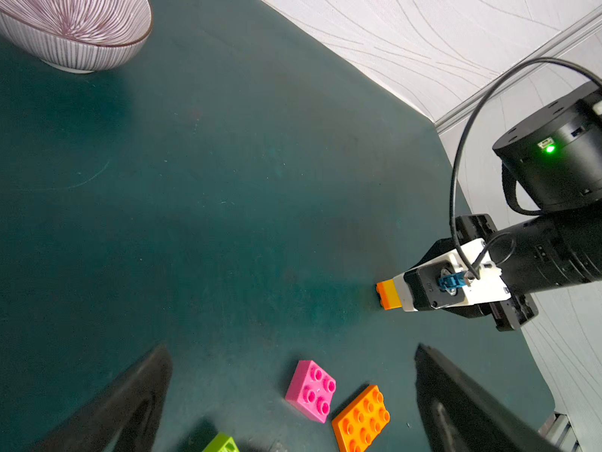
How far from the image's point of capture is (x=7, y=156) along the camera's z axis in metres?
0.16

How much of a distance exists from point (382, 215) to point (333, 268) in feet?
0.49

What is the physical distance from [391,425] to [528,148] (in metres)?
0.26

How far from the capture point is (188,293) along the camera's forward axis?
193 millimetres

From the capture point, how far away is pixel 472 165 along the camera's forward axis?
0.70m

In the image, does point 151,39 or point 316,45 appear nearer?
point 151,39

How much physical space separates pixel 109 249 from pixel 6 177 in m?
0.07

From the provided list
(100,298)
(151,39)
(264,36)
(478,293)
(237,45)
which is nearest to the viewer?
(100,298)

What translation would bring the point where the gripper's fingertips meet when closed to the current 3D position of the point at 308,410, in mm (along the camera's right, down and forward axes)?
(8, 87, 105)

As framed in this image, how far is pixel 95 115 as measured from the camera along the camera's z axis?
0.20 metres

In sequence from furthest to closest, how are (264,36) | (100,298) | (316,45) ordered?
1. (316,45)
2. (264,36)
3. (100,298)

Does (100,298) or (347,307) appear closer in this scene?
(100,298)

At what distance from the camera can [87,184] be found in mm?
178

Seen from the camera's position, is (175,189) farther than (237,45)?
No

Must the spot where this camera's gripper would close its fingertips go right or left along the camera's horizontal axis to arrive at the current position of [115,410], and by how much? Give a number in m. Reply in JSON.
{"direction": "left", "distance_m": 0.047}

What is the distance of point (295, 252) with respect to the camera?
269mm

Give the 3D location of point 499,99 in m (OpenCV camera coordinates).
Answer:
(0.528, -0.316, 0.676)

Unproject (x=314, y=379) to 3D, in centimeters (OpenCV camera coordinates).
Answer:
(1.1, 11.7, 21.0)

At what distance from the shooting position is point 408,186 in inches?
19.34

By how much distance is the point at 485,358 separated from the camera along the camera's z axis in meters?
0.42

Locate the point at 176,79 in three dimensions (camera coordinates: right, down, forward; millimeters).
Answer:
(-131, -143, 257)

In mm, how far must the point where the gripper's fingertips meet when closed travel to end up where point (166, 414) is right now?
123

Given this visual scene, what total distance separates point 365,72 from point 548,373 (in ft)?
2.46

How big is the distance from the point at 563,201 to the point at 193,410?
28.4 cm

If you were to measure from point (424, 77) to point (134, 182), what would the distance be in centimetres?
69.3

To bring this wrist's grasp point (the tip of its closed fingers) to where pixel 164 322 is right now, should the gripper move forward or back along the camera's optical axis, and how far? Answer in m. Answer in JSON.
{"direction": "forward", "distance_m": 0.081}

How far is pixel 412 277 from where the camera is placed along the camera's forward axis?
0.20 m
